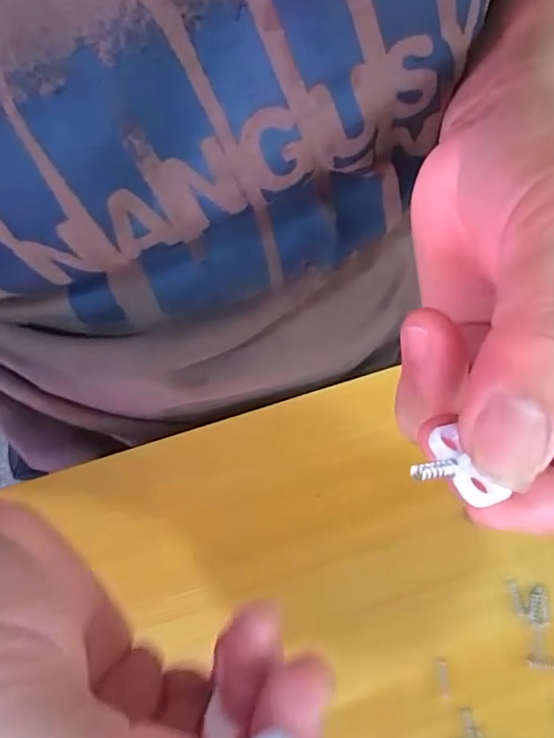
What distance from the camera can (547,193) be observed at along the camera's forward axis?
0.11 m

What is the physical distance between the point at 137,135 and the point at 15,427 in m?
0.20

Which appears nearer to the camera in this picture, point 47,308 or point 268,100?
point 268,100

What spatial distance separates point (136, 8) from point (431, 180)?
0.10 meters

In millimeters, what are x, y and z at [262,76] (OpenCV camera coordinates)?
(-3, -93, 167)

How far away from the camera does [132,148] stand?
0.560ft

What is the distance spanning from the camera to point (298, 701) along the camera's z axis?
0.12 m

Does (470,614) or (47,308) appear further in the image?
(47,308)

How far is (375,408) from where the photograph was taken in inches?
10.03

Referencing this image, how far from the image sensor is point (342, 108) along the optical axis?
6.73 inches

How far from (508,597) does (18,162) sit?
224mm

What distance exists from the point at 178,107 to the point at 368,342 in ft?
0.42

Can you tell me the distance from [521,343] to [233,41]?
0.13 meters

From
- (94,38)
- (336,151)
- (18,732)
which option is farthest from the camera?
(336,151)

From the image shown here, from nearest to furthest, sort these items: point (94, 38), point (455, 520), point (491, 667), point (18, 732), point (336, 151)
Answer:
point (18, 732), point (94, 38), point (336, 151), point (491, 667), point (455, 520)

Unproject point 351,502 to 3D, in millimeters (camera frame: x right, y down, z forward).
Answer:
(34, 56, 243)

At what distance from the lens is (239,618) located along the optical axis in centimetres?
13.6

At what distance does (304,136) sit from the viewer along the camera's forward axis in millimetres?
176

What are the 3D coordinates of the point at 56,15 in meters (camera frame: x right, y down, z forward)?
(-0.058, -0.096, 0.149)

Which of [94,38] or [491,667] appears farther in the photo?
[491,667]

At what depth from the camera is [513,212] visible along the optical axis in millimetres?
114

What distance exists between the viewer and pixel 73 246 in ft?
0.61

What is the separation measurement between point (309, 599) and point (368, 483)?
5.2 centimetres
